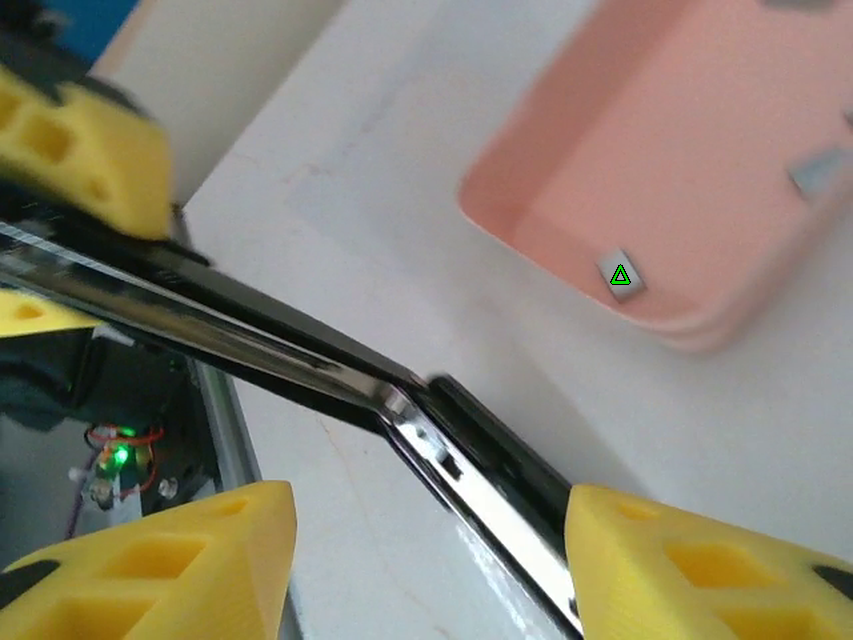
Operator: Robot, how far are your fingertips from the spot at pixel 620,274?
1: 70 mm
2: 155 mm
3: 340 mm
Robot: 2
